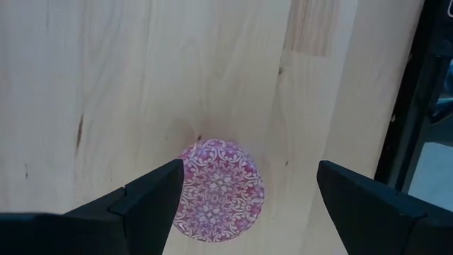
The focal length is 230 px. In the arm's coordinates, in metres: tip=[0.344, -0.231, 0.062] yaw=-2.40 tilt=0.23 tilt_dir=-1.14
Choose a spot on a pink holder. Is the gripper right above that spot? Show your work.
Pink holder: pixel (222, 195)
Spot straight below the gripper: (242, 156)
Gap right in the image ≈ -0.012 m
Gap up in the image ≈ -0.023 m
Image right, in the arm's axes = (cos(yaw), sin(yaw)) = (cos(-2.40), sin(-2.40)) = (-0.737, -0.675)
Image up, in the arm's axes = (-sin(yaw), cos(yaw)) = (0.675, -0.737)
Move = gap right × image right + gap up × image up = -0.012 × (-0.737, -0.675) + (-0.023) × (0.675, -0.737) = (-0.007, 0.025) m
Target = tip + move = (0.344, -0.231) + (-0.007, 0.025) = (0.337, -0.206) m
Length of the move = √((-0.007)² + 0.025²) = 0.026 m
Lined up (within 0.02 m)? 0.026 ≥ 0.02, so no
